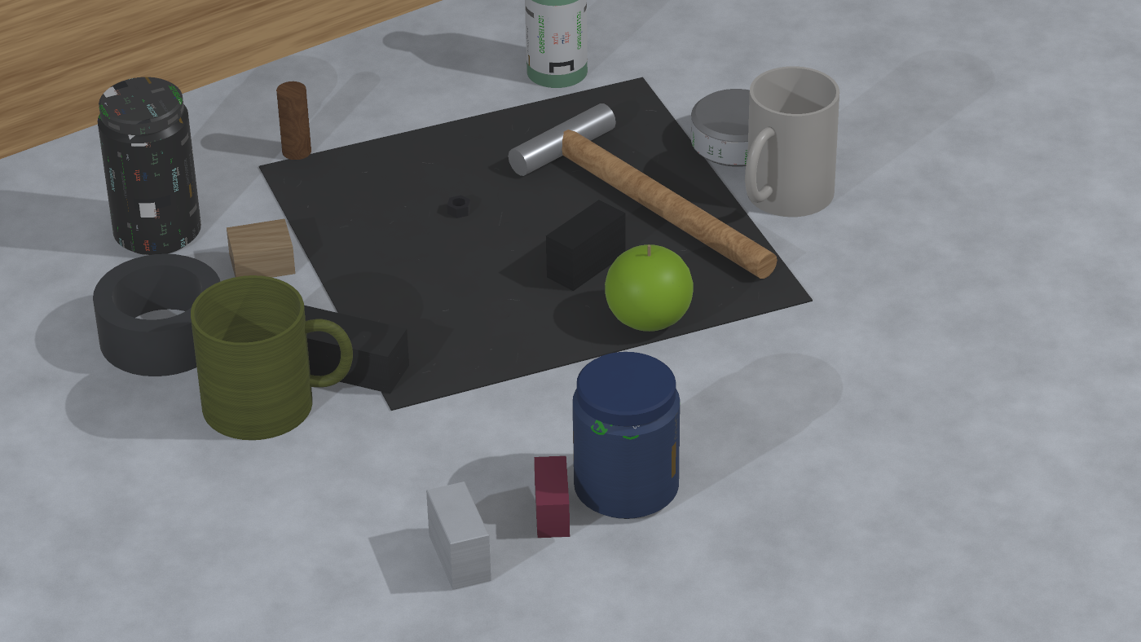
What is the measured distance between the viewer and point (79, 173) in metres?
2.644

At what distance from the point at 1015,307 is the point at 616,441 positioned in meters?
0.449

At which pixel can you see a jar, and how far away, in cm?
[626, 435], 219.9 cm

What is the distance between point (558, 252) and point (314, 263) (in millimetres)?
222

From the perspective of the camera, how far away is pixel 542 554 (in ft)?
7.315

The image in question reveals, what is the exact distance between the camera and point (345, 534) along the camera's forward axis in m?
2.251

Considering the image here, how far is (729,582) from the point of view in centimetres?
220.2

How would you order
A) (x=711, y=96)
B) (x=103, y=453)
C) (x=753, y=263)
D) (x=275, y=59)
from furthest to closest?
1. (x=275, y=59)
2. (x=711, y=96)
3. (x=753, y=263)
4. (x=103, y=453)

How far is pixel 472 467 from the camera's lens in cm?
231.2

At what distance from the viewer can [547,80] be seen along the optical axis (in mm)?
2742

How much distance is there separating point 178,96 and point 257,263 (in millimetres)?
161

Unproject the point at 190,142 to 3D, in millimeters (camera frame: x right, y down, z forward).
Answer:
(-333, -156, 2505)

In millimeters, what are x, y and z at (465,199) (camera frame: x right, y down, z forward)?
(-95, -110, 2584)

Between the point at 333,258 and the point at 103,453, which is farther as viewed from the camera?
the point at 333,258

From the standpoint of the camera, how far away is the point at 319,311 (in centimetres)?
240.9

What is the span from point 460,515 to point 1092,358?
1.902ft

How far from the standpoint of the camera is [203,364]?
2.315m

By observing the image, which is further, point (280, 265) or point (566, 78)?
point (566, 78)
